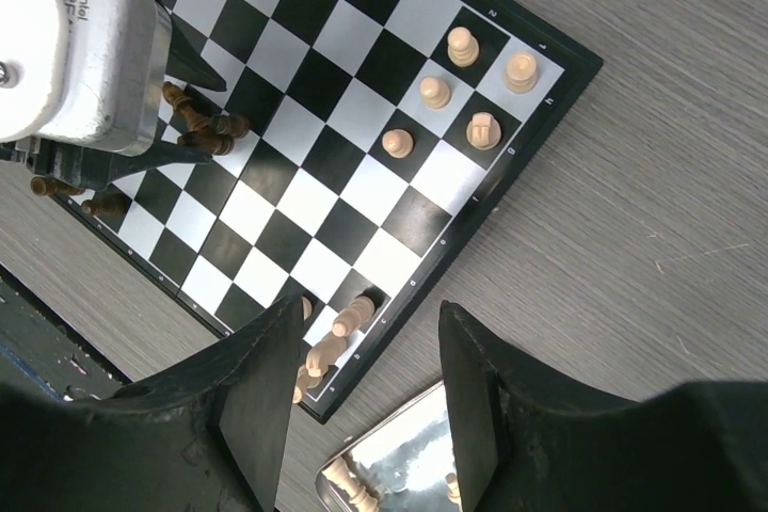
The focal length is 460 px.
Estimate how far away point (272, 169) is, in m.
0.296
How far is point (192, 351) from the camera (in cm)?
36.3
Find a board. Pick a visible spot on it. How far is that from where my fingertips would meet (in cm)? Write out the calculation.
Where the fingertips would meet: at (367, 309), depth ≈ 14.9 cm
Board: at (316, 218), depth ≈ 29.4 cm
Ahead = object depth - fingertip depth = 29.4 - 14.9 = 14.5 cm
Right of the fingertips ≈ -3.6 cm
Down from the fingertips ≈ -4.2 cm
Total distance = sqrt(ahead^2 + right^2 + down^2) = sqrt(14.5^2 + (-3.6)^2 + (-4.2)^2) = 15.5 cm
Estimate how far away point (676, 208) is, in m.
0.251
